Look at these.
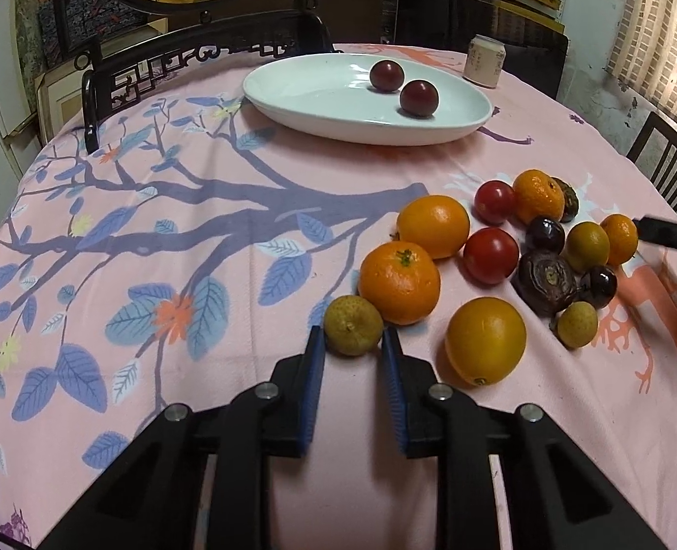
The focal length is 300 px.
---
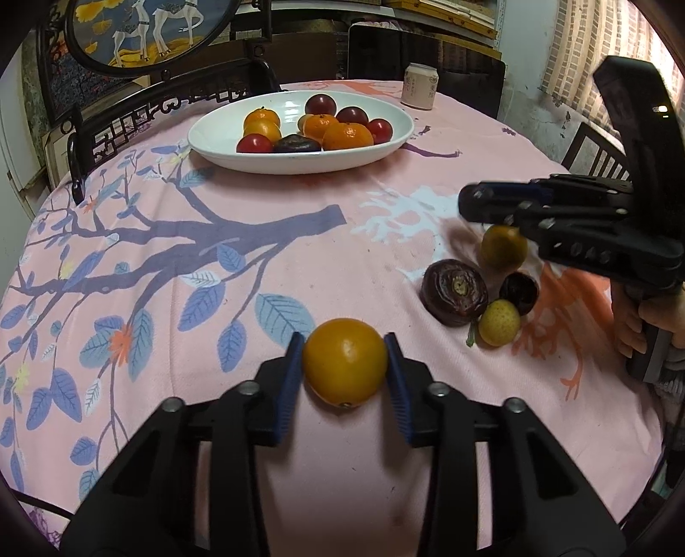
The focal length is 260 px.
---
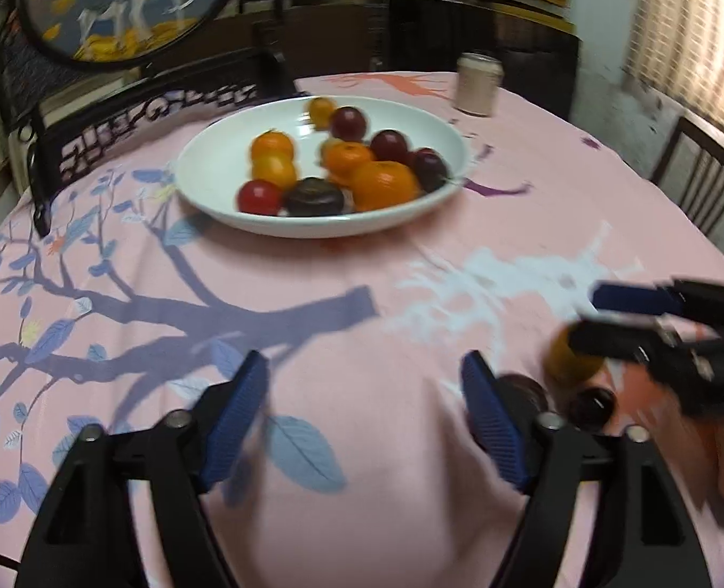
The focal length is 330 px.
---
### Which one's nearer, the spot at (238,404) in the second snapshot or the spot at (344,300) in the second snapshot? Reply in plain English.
The closer one is the spot at (238,404) in the second snapshot.

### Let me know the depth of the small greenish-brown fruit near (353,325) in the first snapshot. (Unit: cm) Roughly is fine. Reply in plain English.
It's roughly 12 cm from the lens.

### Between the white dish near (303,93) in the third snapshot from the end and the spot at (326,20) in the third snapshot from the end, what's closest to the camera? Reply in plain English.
The white dish near (303,93) in the third snapshot from the end is nearer.

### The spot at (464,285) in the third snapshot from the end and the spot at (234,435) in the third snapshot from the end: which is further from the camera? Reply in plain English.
The spot at (464,285) in the third snapshot from the end is the more distant one.

